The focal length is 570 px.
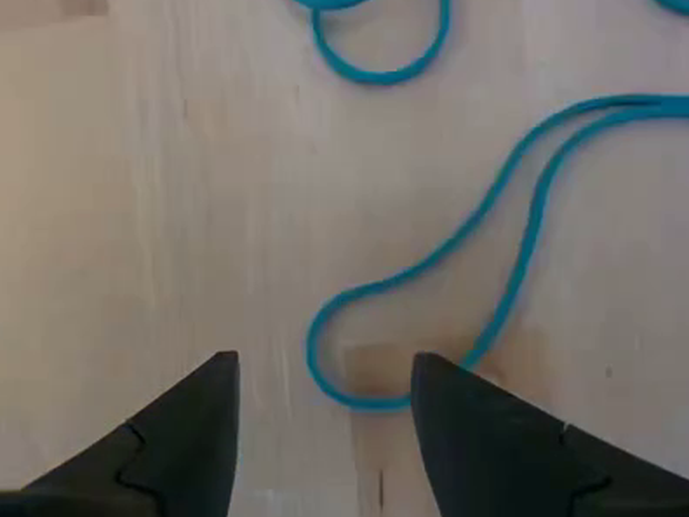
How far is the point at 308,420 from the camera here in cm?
12.4

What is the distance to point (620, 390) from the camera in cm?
12.6

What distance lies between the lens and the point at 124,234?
0.122 metres

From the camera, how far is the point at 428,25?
124mm

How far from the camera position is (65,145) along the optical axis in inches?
4.79

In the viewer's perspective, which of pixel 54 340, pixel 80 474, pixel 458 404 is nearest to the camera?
pixel 80 474

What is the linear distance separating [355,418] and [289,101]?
2.79 inches

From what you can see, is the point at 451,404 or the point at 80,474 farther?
the point at 451,404

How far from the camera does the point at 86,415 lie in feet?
0.402

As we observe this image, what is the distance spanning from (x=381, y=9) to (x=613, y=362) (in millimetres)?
90

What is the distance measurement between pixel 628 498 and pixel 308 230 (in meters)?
0.080

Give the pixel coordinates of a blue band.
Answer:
[333, 378]

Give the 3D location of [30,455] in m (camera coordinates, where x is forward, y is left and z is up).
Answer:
(0.122, 0.074, -0.046)

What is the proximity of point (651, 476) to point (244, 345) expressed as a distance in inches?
3.19

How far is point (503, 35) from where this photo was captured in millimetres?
124

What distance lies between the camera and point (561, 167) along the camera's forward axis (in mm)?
125

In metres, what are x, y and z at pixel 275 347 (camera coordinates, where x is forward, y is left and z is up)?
(0.124, 0.016, -0.020)

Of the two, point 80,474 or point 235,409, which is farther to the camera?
point 235,409
